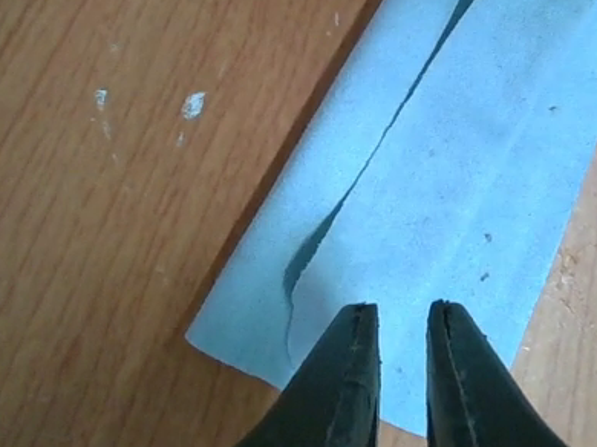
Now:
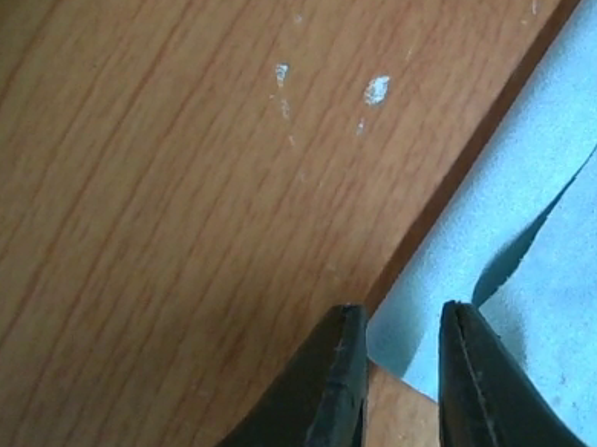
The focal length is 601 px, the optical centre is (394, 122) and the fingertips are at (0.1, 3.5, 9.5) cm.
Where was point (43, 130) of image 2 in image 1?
out of view
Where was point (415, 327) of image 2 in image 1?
[238, 315]
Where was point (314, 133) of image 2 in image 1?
[136, 149]
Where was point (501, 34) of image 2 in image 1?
[307, 46]
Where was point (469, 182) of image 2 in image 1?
[281, 180]
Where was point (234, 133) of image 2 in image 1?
[58, 156]
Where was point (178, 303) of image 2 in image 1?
[11, 318]
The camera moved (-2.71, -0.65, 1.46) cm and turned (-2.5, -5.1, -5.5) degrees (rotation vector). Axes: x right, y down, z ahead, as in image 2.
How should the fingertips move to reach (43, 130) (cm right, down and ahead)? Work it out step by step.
In image 1: out of view, so can't triangulate
Depth ~ 10.3 cm
Right of the camera = (x - centre x) * depth / focal length = (43 - 394) * 10.3 / 601 = -6.0 cm
Down from the camera = (y - centre y) * depth / focal length = (130 - 122) * 10.3 / 601 = 0.1 cm
From the fingertips = (right, down, depth) - fingertips = (-6.0, 0.1, 10.3) - (0.1, 3.5, 9.5) = (-6.1, -3.4, 0.8) cm
Between the fingers? no
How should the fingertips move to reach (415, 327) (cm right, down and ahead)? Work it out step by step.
In image 1: (238, 315)
Lens distortion: small
Without the rotation = (238, 315) rotated by (2.5, 5.1, 5.5) degrees = (280, 270)
Disparity in x = 280 - 415 = -135 px
Pixels from centre = 280 - 394 = -114 px
Depth = (focal length * move right - pixels from centre * move ahead) / disparity = (601 * (-2.71) - (-114) * 1.46) / (-135) = (-1628.71 - (-166.44)) / (-135) = -1462.27 / (-135) = 10.8 cm
Right of the camera = (x - centre x) * depth / focal length = (415 - 394) * 10.8 / 601 = 0.4 cm
Down from the camera = (y - centre y) * depth / focal length = (327 - 122) * 10.8 / 601 = 3.7 cm
From the fingertips = (right, down, depth) - fingertips = (0.4, 3.7, 10.8) - (0.1, 3.5, 9.5) = (0.3, 0.2, 1.3) cm
Between the fingers? maybe
